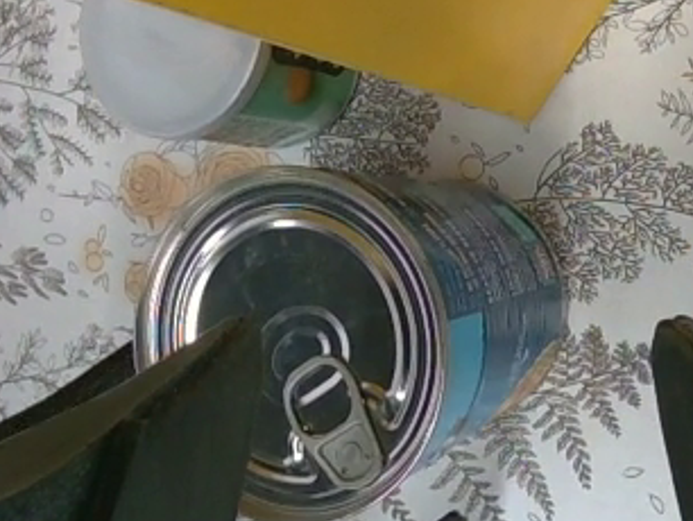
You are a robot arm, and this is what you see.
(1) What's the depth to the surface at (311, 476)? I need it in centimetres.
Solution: Around 21.5cm.
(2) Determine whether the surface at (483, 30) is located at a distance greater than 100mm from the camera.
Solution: Yes.
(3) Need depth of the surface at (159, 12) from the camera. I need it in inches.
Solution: 10.9in from the camera.
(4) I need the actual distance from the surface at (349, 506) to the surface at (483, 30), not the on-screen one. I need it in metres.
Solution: approx 0.119m
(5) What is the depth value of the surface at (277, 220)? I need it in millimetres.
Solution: It's about 215mm away.
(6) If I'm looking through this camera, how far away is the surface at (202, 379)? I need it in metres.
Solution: I'd estimate 0.121m.
